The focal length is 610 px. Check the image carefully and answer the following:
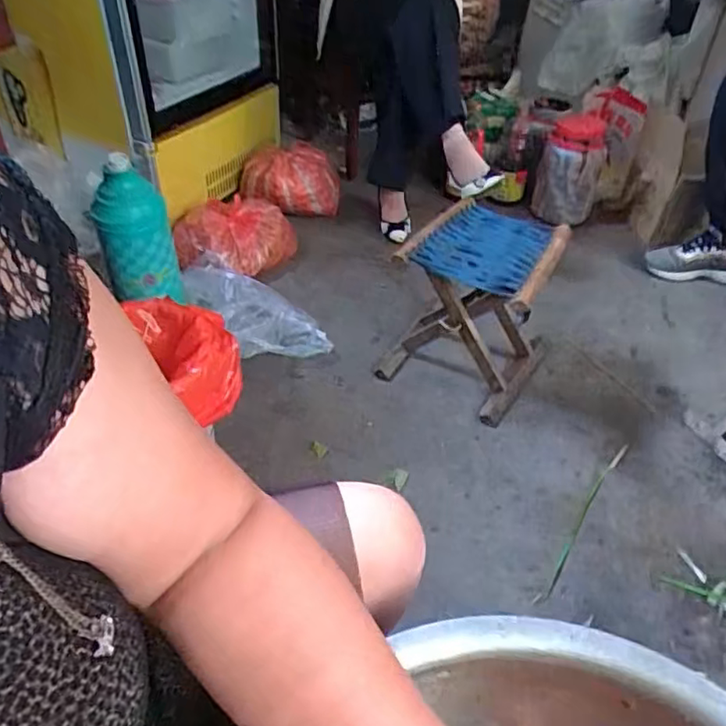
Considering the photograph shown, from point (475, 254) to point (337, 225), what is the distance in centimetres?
61.0

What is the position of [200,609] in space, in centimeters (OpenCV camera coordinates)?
(-8.4, 12.7, 31.2)

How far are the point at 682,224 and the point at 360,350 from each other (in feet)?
2.99

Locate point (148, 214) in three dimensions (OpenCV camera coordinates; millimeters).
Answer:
(-419, -291, 1183)

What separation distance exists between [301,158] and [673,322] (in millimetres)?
1025

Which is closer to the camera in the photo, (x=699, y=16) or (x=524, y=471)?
(x=524, y=471)

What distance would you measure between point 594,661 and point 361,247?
4.079 feet

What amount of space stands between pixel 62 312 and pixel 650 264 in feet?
5.24

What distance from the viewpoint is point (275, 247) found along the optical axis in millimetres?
1489

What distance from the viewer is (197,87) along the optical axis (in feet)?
5.23

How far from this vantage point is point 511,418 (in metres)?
1.19

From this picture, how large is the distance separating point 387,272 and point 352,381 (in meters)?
0.35

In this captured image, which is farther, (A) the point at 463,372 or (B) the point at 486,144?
(B) the point at 486,144

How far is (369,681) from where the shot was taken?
299 millimetres

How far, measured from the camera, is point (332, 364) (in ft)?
4.19

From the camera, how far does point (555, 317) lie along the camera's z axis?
4.596 feet

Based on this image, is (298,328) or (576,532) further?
(298,328)

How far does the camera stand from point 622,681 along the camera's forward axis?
0.43 m

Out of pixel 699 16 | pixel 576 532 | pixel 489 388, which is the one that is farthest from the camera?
pixel 699 16

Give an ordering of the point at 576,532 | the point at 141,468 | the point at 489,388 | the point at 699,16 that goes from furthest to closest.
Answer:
the point at 699,16
the point at 489,388
the point at 576,532
the point at 141,468

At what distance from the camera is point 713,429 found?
119.1 centimetres

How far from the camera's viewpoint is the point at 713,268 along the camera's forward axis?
1502mm

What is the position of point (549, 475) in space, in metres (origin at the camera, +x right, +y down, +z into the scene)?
(0.341, 0.206, 1.104)
